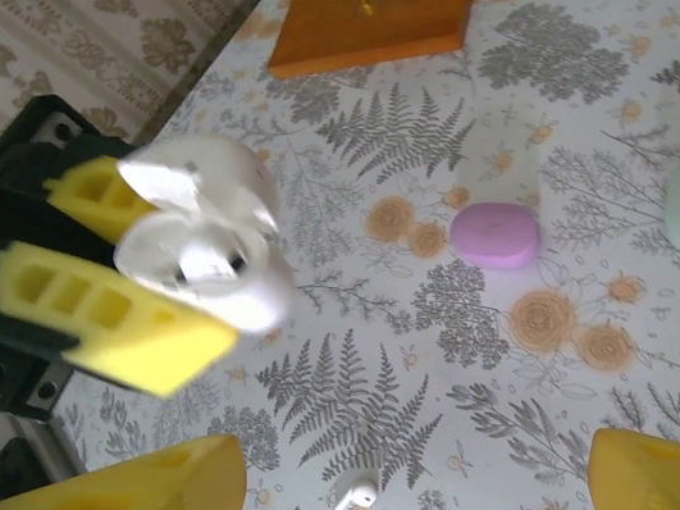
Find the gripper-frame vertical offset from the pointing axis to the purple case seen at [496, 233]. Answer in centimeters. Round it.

5 centimetres down.

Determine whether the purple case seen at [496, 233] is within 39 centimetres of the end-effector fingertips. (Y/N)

Y.

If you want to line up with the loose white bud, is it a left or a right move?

Left.

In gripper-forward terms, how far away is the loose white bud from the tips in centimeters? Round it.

16 centimetres.

